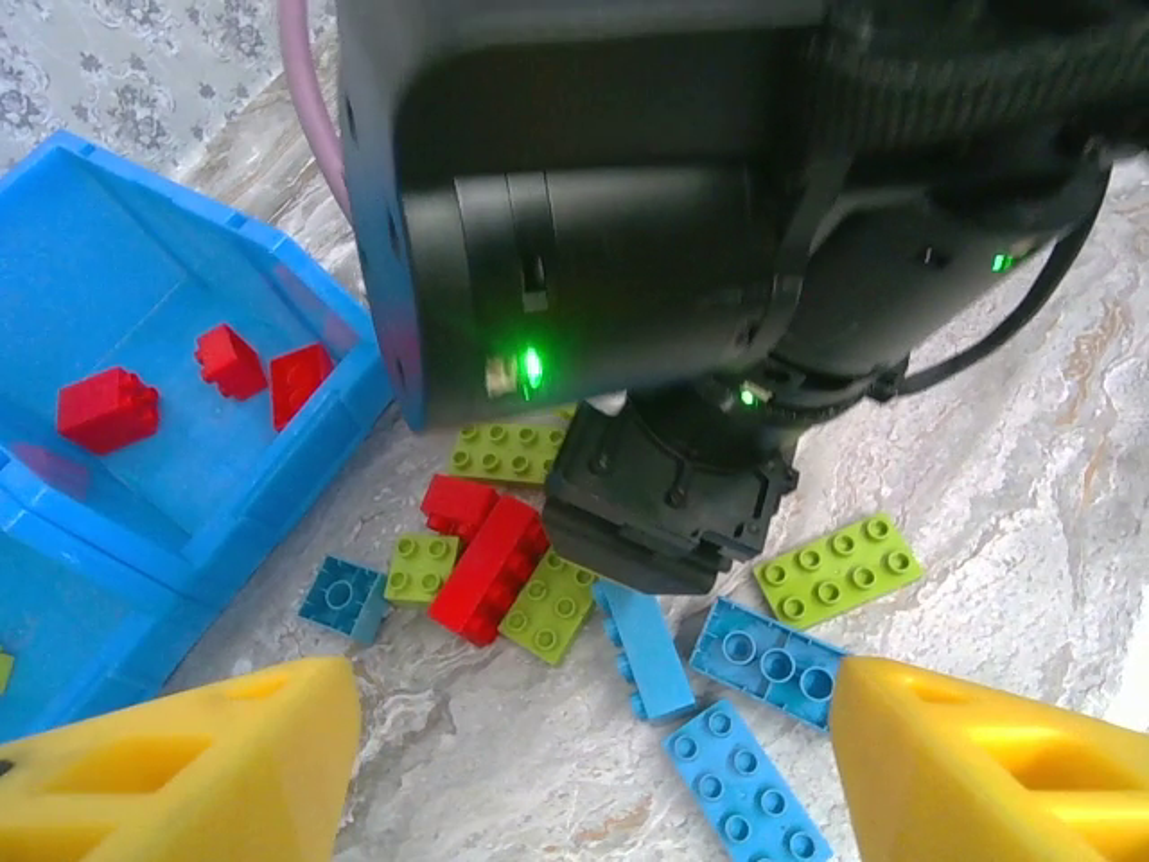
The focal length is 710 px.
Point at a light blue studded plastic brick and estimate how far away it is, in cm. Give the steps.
Location: (652, 668)
Edges: (621, 654), (672, 636)
Span in pixels = sqrt((672 - 621)^2 + (654 - 636)^2) = 54 px
True span ≈ 2.1 cm
Depth = focal length * true span / span in pixels = 710 * 2.1 / 54 = 27.6 cm
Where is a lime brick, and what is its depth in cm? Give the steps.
Location: (864, 561)
Edges: (768, 603), (905, 543)
Span in pixels = sqrt((905 - 768)^2 + (603 - 543)^2) = 150 px
True span ≈ 6.4 cm
Depth = focal length * true span / span in pixels = 710 * 6.4 / 150 = 30.3 cm
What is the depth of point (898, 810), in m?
0.074
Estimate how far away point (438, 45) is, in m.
0.072
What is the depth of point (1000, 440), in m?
0.322
